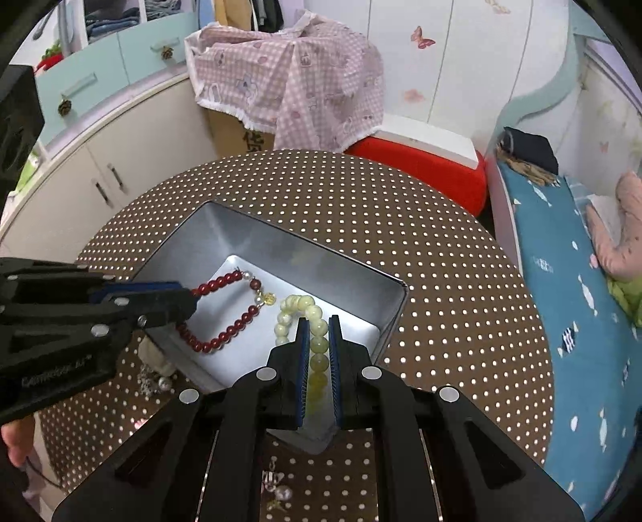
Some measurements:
the spot at (290, 388) camera depth: 8 cm
the spot at (250, 344) range from camera: 17 cm
the spot at (420, 136) distance to camera: 100 cm
which farther the spot at (169, 388) or the spot at (368, 68): the spot at (368, 68)
the spot at (286, 270) distance from lens: 18 cm
the spot at (255, 202) depth from viewpoint: 26 cm
